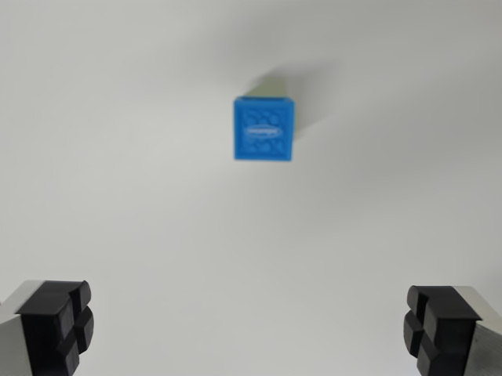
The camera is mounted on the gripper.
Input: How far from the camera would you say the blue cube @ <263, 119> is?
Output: 35.3 centimeters
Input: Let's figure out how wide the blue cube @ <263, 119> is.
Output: 5.2 centimeters
